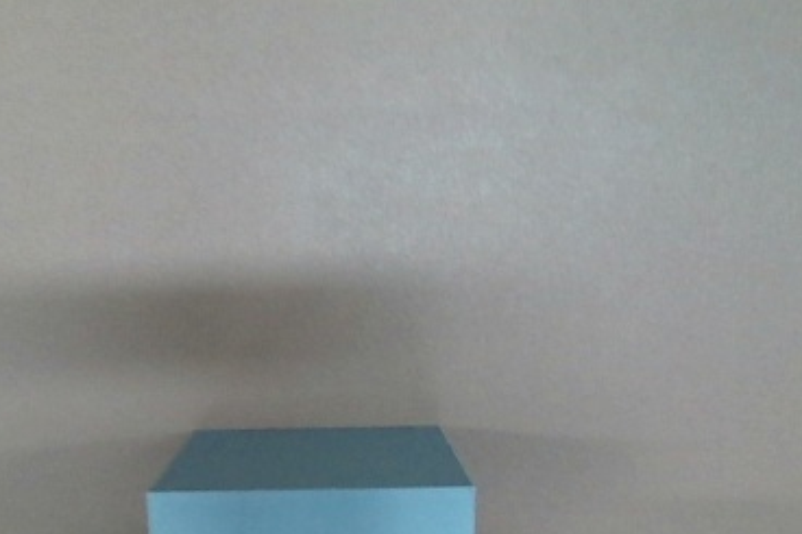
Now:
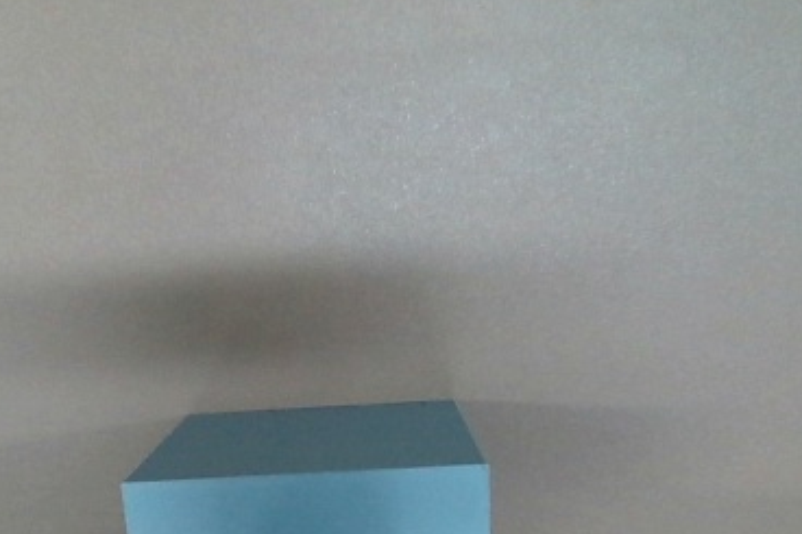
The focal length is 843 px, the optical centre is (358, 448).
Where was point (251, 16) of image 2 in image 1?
[271, 73]
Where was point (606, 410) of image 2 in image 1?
[576, 441]
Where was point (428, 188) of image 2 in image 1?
[423, 234]
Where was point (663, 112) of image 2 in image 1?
[635, 177]
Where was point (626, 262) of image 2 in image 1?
[598, 308]
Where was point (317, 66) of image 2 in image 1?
[328, 121]
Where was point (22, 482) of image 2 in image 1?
[36, 488]
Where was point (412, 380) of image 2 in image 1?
[402, 407]
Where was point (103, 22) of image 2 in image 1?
[135, 71]
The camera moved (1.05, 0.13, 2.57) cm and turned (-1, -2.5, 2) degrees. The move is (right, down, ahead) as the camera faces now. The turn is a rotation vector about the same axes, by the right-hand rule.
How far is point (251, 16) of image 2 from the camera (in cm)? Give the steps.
In image 1: (271, 73)
Lens distortion: small
Without the rotation = (271, 73) rotated by (1, 2.5, -2) degrees = (294, 59)
Parallax in x = 294 − 251 = 43 px
Pixels from centre = 294 − 358 = -64 px
Depth = (focal length × move right − pixels from centre × move ahead) ÷ parallax = (843 × 1.05 − (-64) × 2.57) ÷ 43 = (885.15 − (-164.48)) ÷ 43 = 1049.63 ÷ 43 = 24.4 cm
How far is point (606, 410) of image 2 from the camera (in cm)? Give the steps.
In image 1: (576, 441)
Lens distortion: small
Without the rotation = (576, 441) rotated by (1, 2.5, -2) degrees = (615, 418)
Parallax in x = 615 − 606 = 9 px, too small to triangulate
Depth by eye ≈ 28.0 cm
